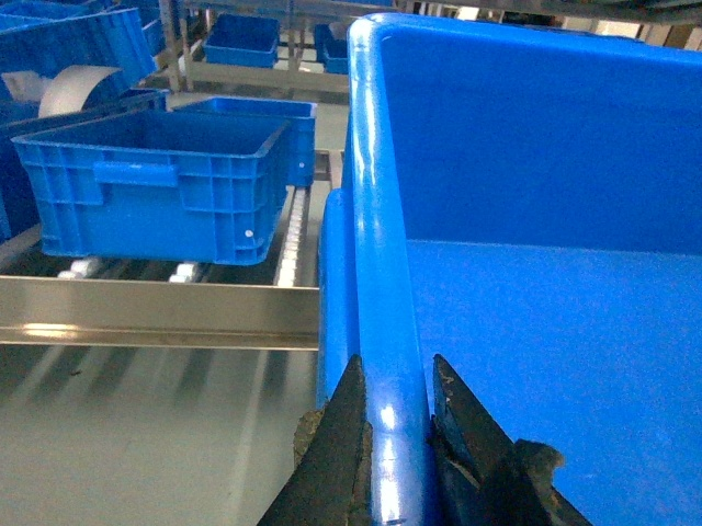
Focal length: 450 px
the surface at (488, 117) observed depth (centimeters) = 24
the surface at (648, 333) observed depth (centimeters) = 32
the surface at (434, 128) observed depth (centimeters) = 25
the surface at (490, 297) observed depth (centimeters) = 32
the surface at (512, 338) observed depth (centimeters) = 30
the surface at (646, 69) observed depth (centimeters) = 23
